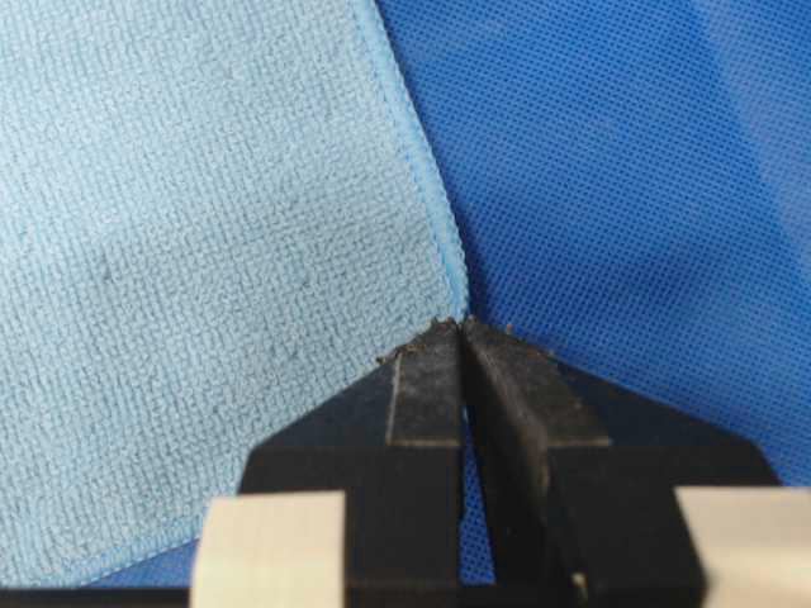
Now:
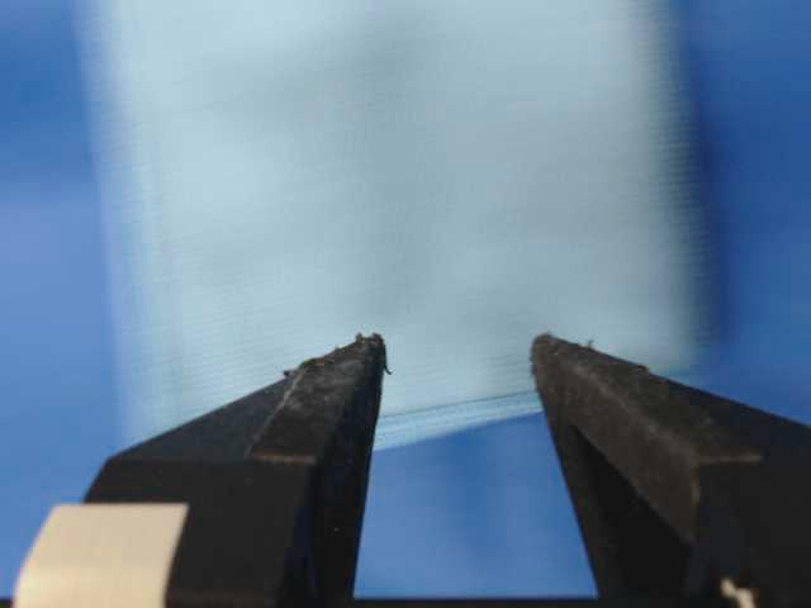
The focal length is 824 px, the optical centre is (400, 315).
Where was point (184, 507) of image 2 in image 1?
on the gripper
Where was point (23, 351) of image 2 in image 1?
out of view
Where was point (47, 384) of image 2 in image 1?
out of view
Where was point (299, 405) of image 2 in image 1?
on the gripper
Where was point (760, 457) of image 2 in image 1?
on the gripper
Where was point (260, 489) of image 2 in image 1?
on the gripper
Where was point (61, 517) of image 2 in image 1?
on the gripper
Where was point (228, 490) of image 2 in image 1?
on the gripper
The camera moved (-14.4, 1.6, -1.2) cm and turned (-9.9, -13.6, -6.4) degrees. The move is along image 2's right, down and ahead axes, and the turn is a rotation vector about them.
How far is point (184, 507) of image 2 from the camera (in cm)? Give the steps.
Match in image 1: it moves with the camera, so can't triangulate
Estimated depth ≈ 7.7 cm
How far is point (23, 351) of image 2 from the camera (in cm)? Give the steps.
Match in image 1: out of view, so can't triangulate
Estimated depth ≈ 22.8 cm
